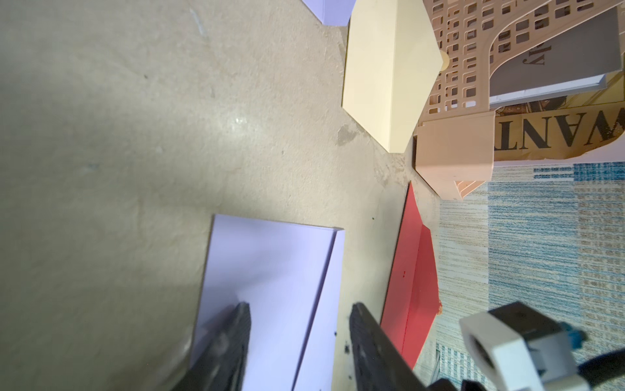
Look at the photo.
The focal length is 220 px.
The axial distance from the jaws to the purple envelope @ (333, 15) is 120 millimeters.
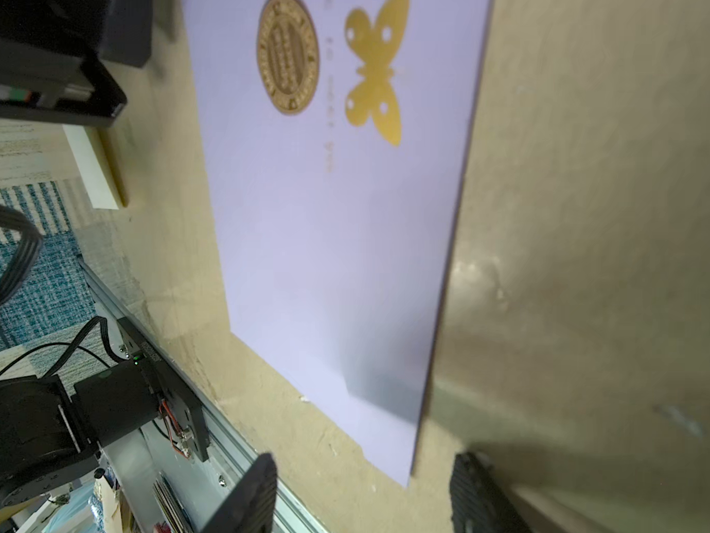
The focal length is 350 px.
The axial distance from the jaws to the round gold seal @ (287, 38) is 41 millimeters.
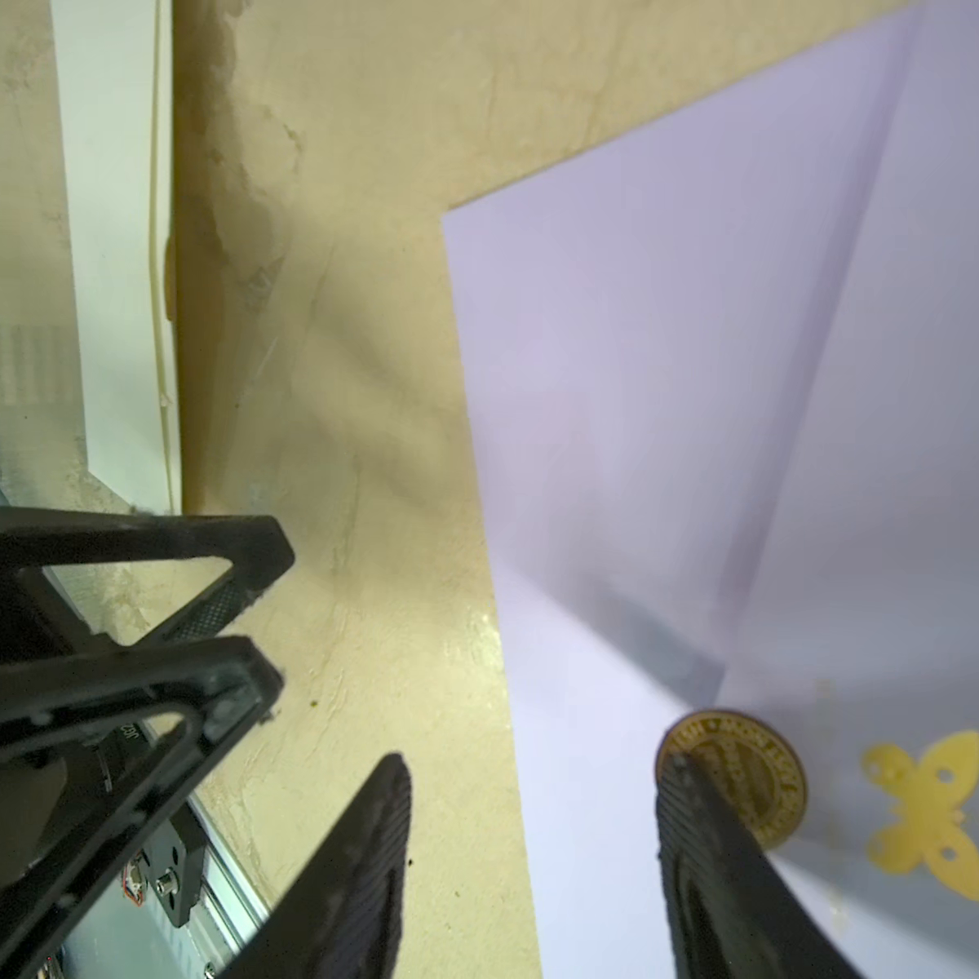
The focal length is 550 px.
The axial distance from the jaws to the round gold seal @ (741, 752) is 11 millimeters.
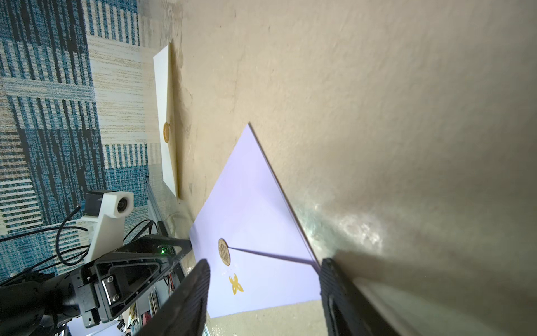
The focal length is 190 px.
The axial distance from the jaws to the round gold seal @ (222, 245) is 79 millimeters.
